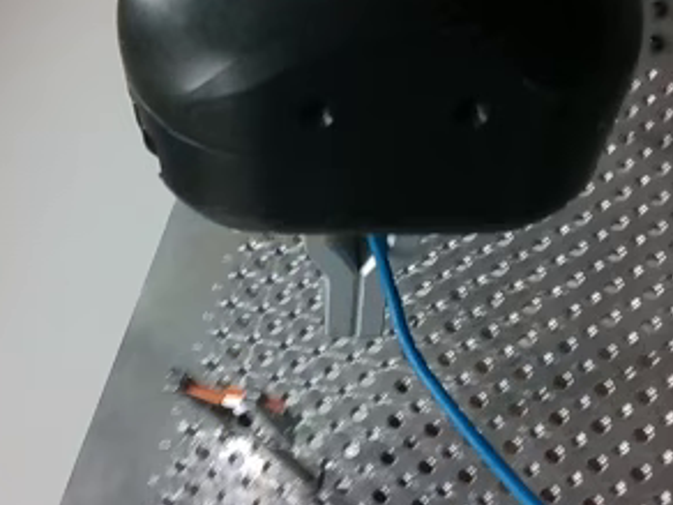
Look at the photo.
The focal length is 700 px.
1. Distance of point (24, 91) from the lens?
56.3 cm
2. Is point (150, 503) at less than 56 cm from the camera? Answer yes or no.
yes
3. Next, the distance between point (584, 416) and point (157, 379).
23.3 cm
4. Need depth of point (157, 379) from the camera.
40.2 cm
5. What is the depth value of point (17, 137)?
54.0 cm
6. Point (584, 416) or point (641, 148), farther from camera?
point (641, 148)
